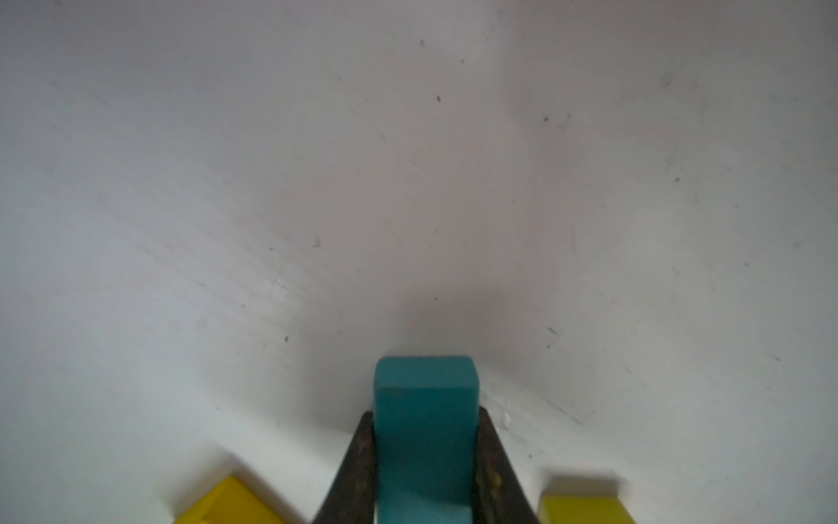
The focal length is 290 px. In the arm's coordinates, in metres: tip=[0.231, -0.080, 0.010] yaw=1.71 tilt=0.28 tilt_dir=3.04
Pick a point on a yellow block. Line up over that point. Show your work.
Yellow block: pixel (228, 505)
Going straight down, the gripper lands at: (417, 423)
Offset right in the picture ≈ -0.059 m
Offset up in the picture ≈ -0.021 m
Picture right, in the arm's axes = (cos(yaw), sin(yaw)) = (cos(1.71), sin(1.71)) = (-0.139, 0.990)
Picture up, in the arm's axes = (-sin(yaw), cos(yaw)) = (-0.990, -0.139)
Move = offset right × picture right + offset up × picture up = -0.059 × (-0.139, 0.990) + (-0.021) × (-0.990, -0.139) = (0.029, -0.055) m
New position = tip + move = (0.231, -0.080) + (0.029, -0.055) = (0.260, -0.135) m
Length of the move = √(0.029² + (-0.055)²) = 0.062 m
Lined up already (within 0.02 m)? 0.062 ≥ 0.02, so no
